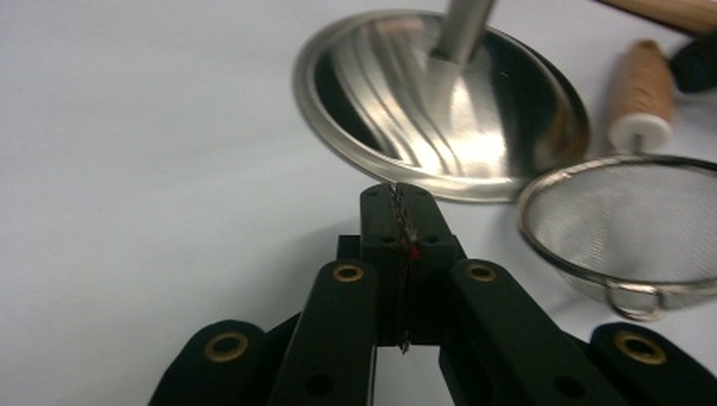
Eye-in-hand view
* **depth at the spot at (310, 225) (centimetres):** 13.1
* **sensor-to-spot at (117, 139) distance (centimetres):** 14.6
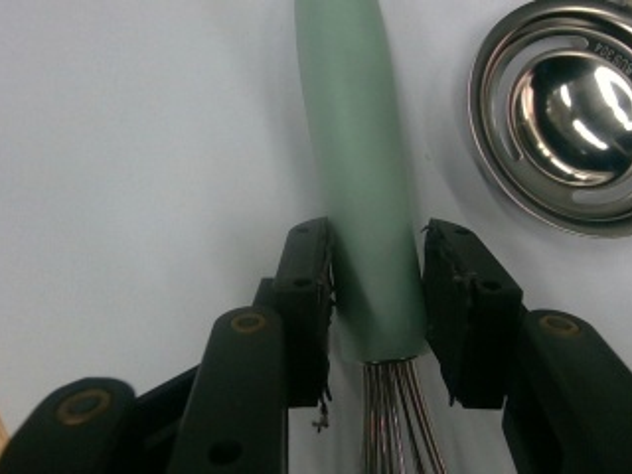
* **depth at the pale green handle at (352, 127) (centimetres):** 9.2
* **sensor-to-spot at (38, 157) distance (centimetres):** 12.2
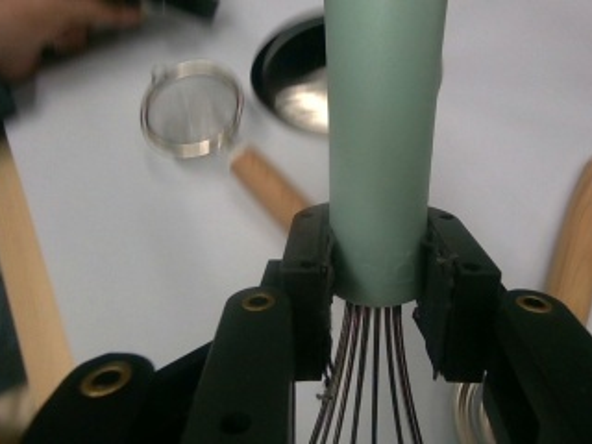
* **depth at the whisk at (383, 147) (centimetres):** 8.0
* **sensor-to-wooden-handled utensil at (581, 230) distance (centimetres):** 20.8
